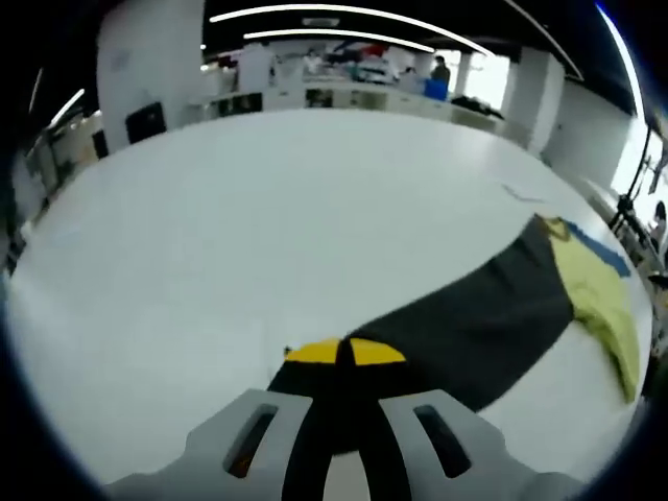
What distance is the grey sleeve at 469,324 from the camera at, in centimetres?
15.3 centimetres
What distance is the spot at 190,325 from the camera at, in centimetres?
13.6 centimetres
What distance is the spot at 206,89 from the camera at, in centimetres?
133.6 centimetres
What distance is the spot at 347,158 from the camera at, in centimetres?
36.1 centimetres
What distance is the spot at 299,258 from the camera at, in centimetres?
19.5 centimetres
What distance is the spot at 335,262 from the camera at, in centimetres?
19.5 centimetres
